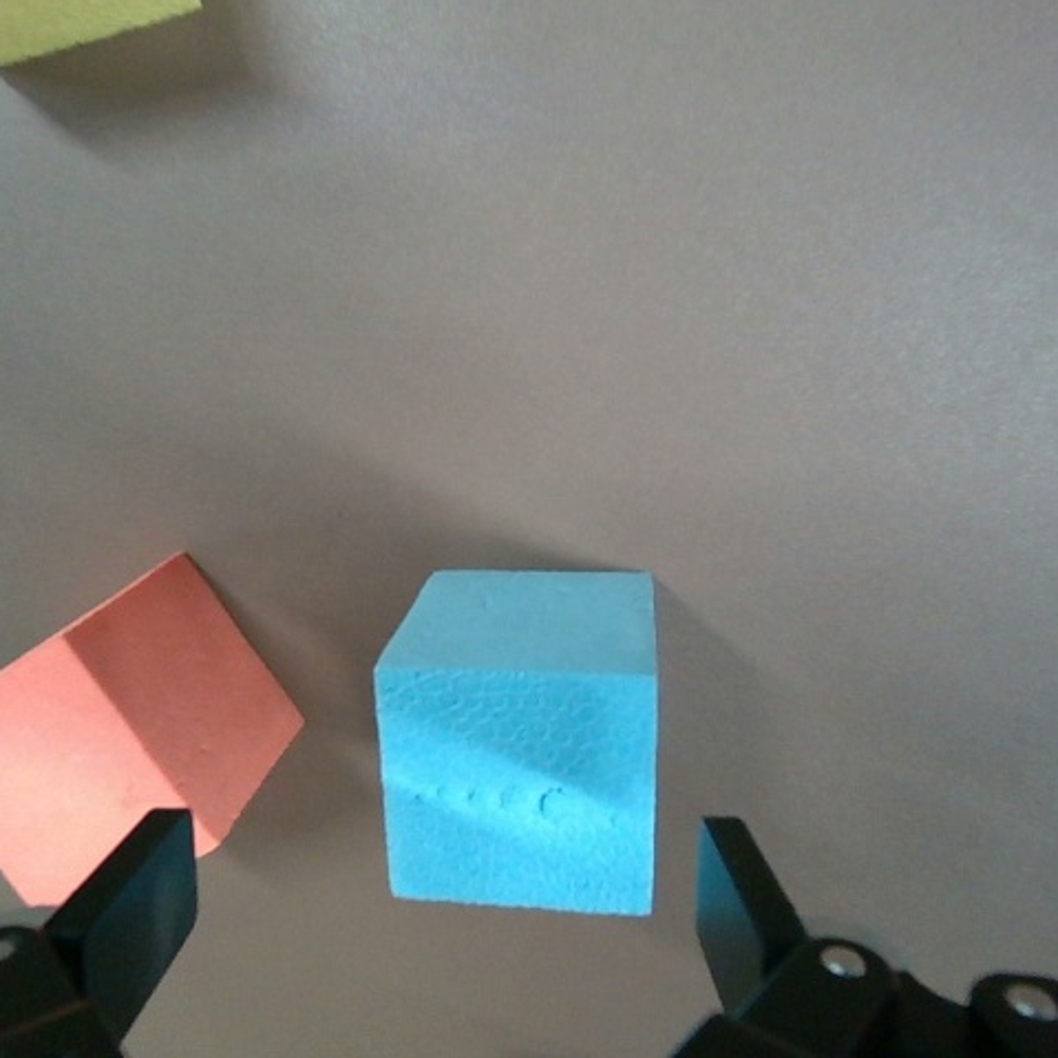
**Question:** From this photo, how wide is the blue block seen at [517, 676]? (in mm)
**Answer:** 58 mm

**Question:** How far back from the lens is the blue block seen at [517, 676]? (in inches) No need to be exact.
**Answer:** 7 in

